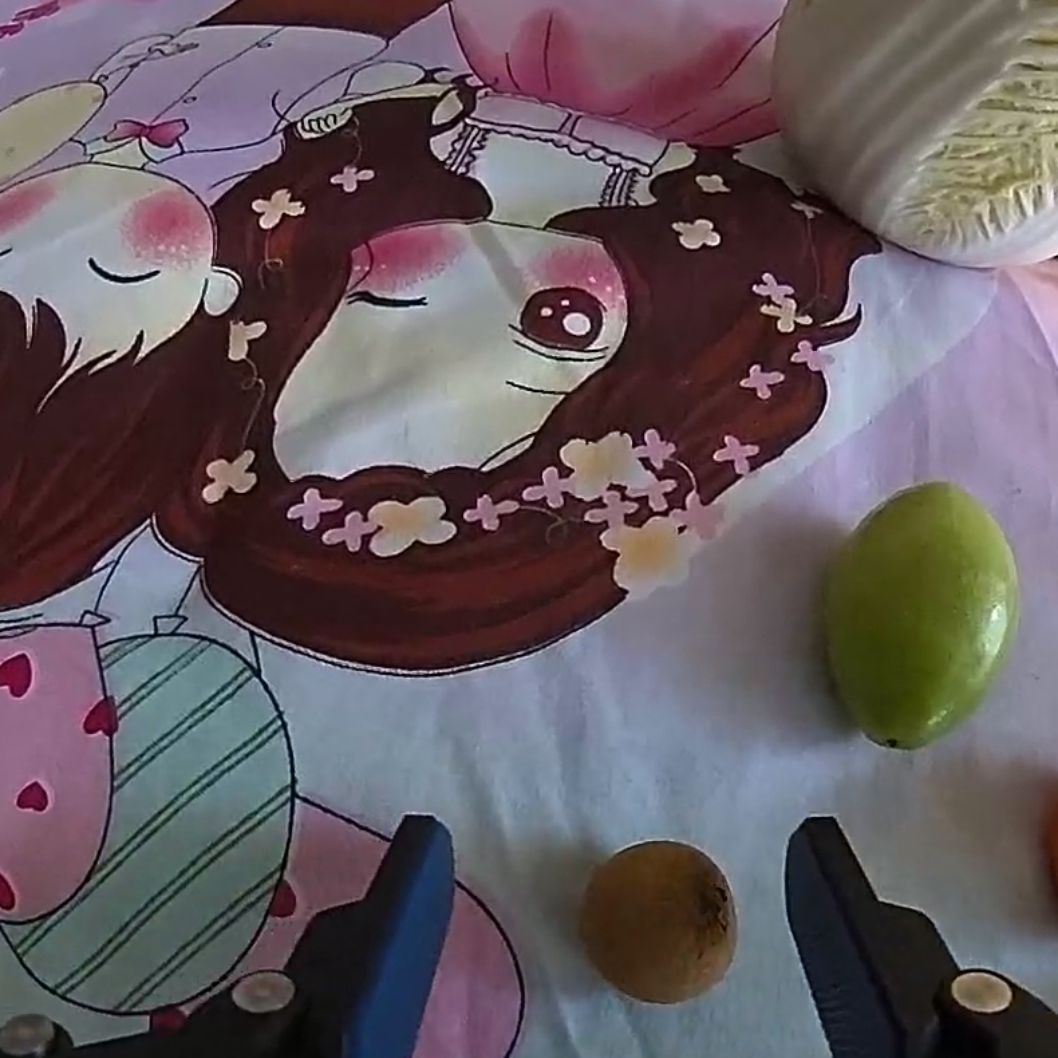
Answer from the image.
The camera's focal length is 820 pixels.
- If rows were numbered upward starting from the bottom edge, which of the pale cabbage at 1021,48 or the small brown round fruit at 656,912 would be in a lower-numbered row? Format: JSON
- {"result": "the small brown round fruit"}
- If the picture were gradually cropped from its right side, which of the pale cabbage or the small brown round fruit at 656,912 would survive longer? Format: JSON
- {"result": "the small brown round fruit"}
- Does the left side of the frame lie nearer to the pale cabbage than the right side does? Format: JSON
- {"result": "no"}
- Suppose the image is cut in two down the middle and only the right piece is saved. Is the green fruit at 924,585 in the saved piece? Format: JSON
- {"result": "yes"}
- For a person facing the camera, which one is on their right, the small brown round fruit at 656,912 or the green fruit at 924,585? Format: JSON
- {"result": "the small brown round fruit"}
